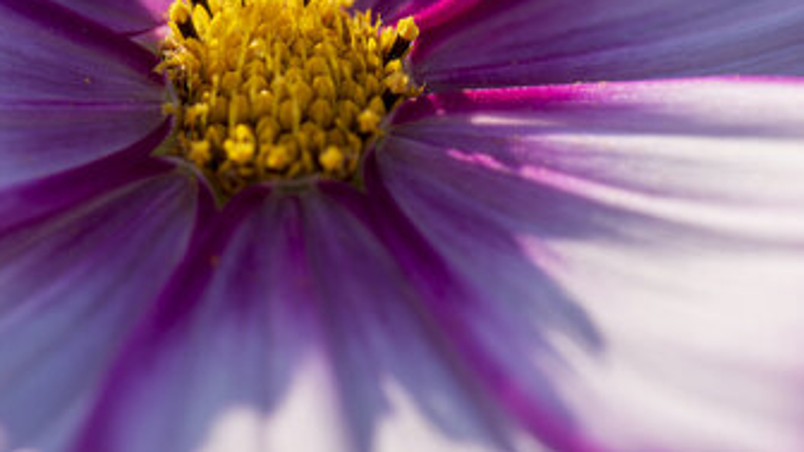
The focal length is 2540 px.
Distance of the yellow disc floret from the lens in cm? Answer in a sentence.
From where the picture was taken, the yellow disc floret is about 11.9 centimeters away.
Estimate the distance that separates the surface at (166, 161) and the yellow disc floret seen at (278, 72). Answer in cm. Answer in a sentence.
The distance separating the surface at (166, 161) and the yellow disc floret seen at (278, 72) is roughly 0.7 centimeters.
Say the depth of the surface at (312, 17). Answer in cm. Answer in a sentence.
The distance from the camera to the surface at (312, 17) is 12.0 centimeters.
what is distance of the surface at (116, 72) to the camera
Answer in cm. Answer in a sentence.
Looking through the camera, the surface at (116, 72) is about 11.9 centimeters away.
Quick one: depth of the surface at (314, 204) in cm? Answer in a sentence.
Relative to the camera, the surface at (314, 204) sits at a depth of 11.5 centimeters.
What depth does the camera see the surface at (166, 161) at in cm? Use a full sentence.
The camera's distance to the surface at (166, 161) comes out to 11.6 centimeters.
